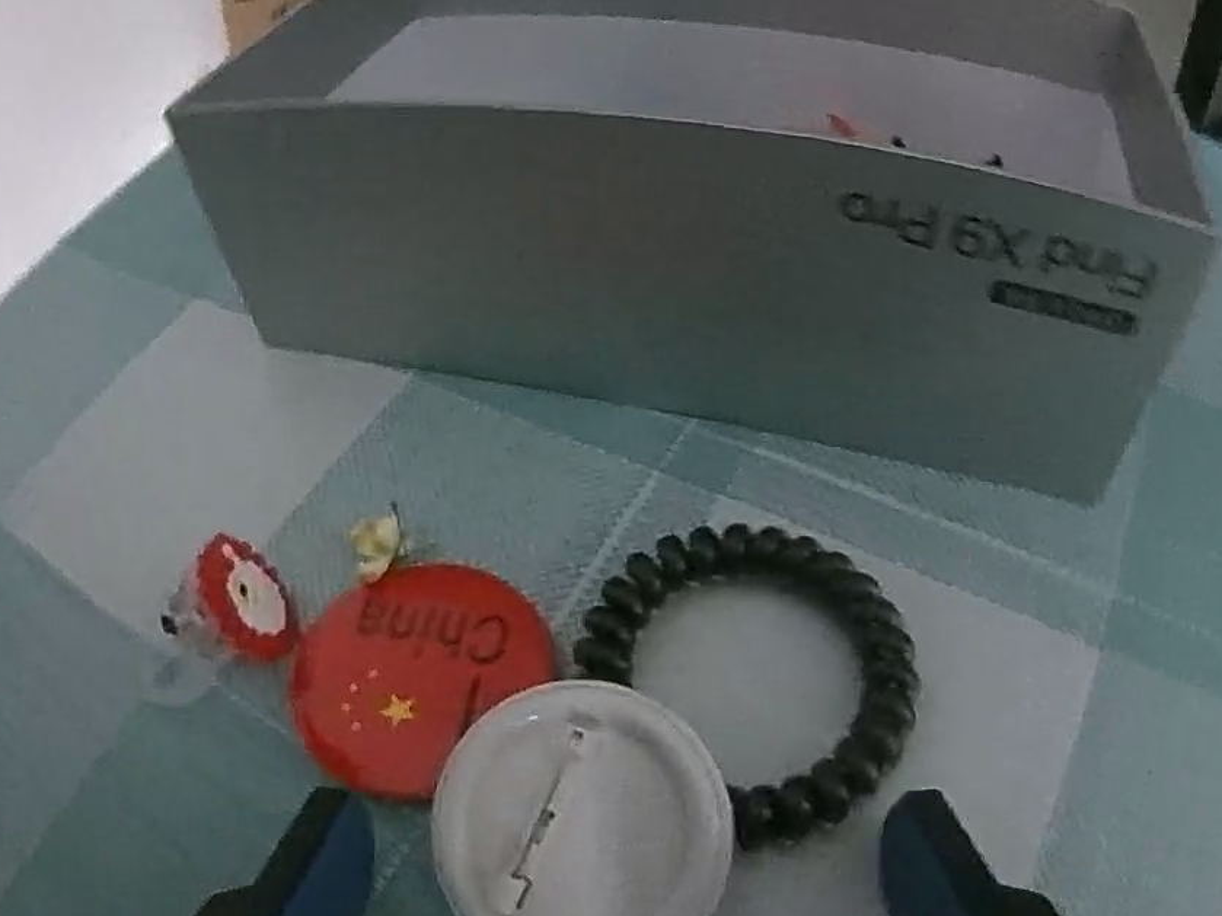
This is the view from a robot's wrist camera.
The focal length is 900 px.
gripper opening for the red round disc at (417, 651): 4.1 centimetres
distance from the red round disc at (417, 651) to the grey box at (530, 159): 7.8 centimetres
distance from camera to the red round disc at (417, 651): 13.7 centimetres
